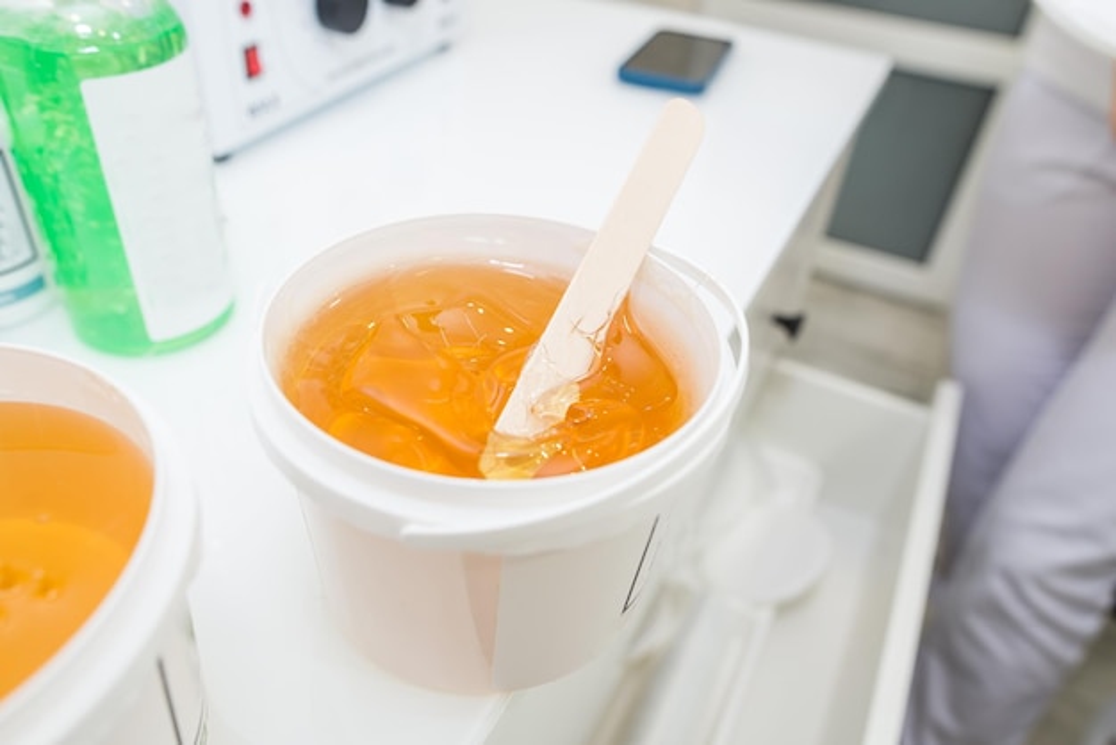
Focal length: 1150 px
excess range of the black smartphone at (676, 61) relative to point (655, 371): 34 cm
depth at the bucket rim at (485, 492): 29 cm
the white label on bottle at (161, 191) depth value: 42 cm
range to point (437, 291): 38 cm
